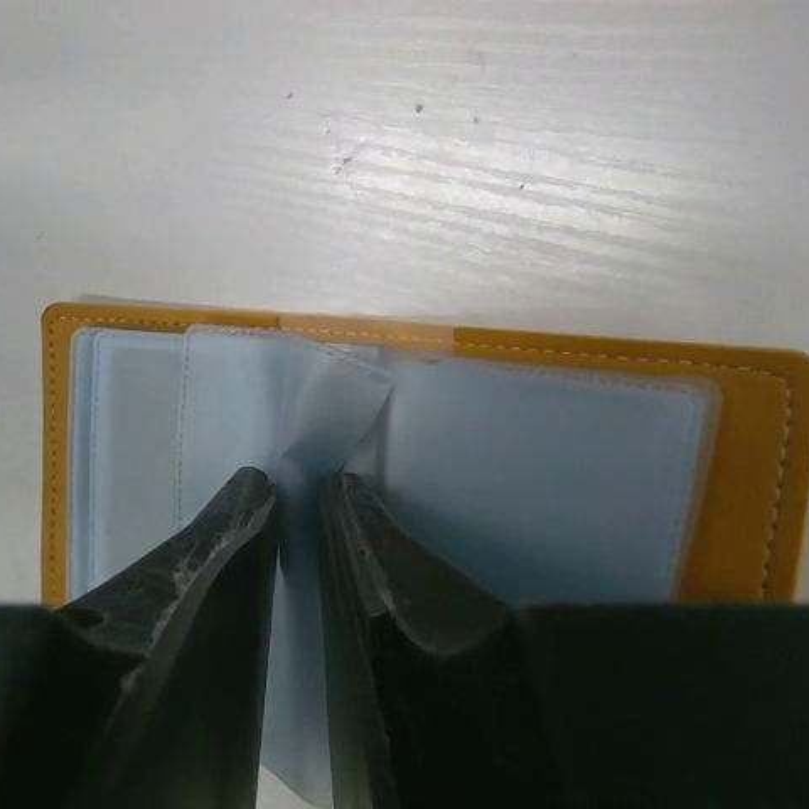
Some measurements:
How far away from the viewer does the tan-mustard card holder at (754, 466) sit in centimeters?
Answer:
roughly 12.6 centimetres
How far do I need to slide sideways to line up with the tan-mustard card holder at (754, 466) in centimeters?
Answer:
right 8.0 centimetres
